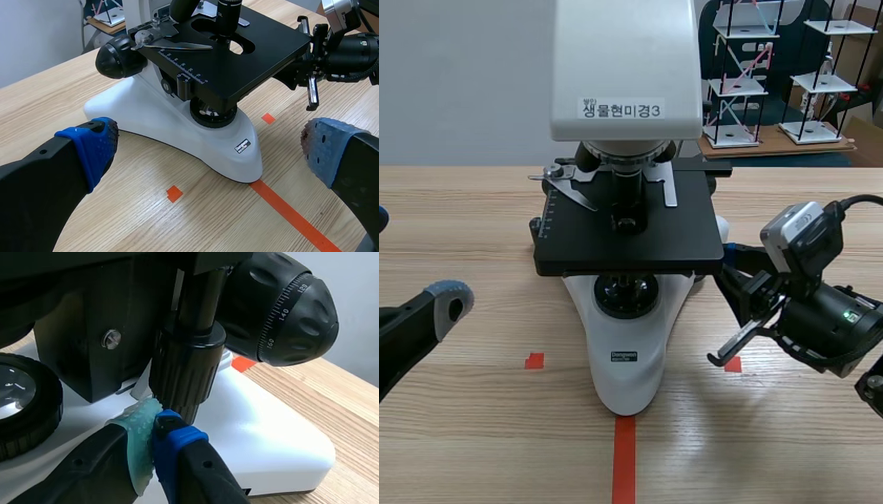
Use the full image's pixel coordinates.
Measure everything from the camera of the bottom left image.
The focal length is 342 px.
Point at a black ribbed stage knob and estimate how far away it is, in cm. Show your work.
Position in the image: (188, 376)
Endpoints: (160, 330), (223, 351)
Span in pixels = sqrt((223 - 160)^2 + (351 - 330)^2) = 66 px
Real span: about 2.6 cm
Depth = focal length * real span / span in pixels = 342 * 2.6 / 66 = 13.5 cm
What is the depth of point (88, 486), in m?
0.085
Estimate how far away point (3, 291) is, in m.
0.081
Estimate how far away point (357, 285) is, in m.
1.042
